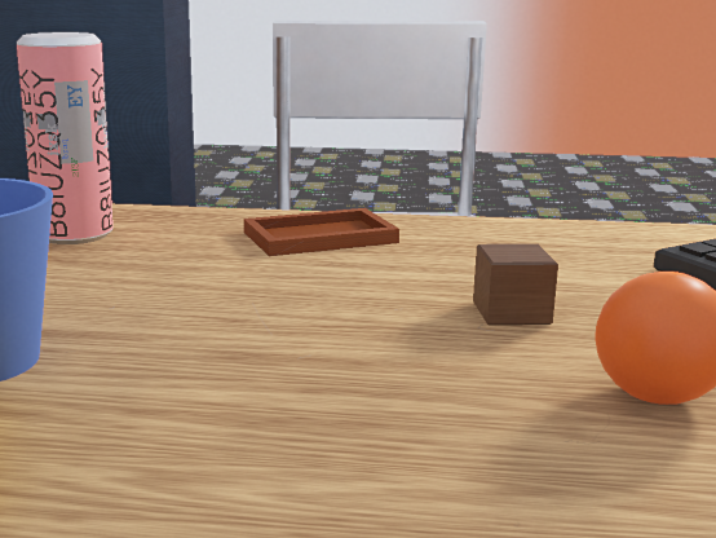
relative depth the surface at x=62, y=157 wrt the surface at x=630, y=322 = 20.3 centimetres.
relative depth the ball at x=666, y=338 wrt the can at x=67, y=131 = -20.7 centimetres.
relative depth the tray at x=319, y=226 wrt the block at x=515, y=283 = 17.0 centimetres.
